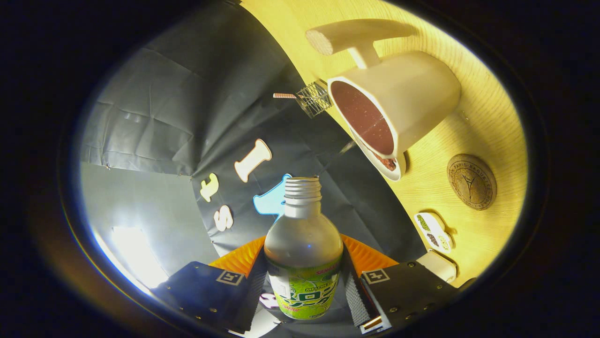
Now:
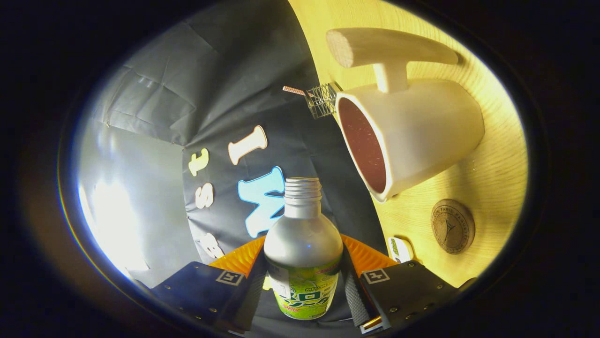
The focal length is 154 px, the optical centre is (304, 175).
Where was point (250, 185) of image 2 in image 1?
[265, 198]
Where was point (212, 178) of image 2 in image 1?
[226, 200]
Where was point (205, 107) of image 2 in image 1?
[201, 133]
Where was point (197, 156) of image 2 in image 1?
[206, 182]
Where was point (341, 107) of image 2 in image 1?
[334, 92]
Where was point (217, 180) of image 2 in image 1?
[232, 201]
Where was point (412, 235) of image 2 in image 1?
[437, 204]
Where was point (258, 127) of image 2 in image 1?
[258, 141]
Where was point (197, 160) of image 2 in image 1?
[207, 186]
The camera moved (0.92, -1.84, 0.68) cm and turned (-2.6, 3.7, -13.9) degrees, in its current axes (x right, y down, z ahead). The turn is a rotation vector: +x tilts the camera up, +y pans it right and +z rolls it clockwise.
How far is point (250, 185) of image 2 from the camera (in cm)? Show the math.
Same point in image 1: (265, 198)
Lens distortion: small
Without the rotation = (265, 198) rotated by (2.6, -3.7, 13.9) degrees = (251, 180)
Disparity in y = 180 - 185 = -5 px, too small to triangulate
Depth ~ 73.3 cm
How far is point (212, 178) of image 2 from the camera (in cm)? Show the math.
Same point in image 1: (226, 200)
Lens distortion: too large to triangulate
Depth ~ 86.2 cm
